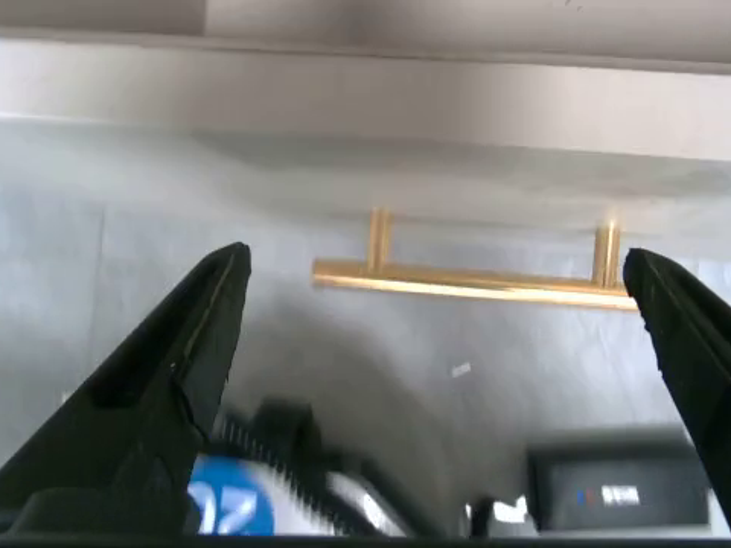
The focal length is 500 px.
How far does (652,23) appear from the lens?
26.5cm

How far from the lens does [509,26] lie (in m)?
0.281

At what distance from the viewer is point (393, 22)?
0.964ft

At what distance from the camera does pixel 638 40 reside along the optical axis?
0.876 ft

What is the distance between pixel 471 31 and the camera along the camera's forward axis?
28.5 centimetres

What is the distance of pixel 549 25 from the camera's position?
277mm
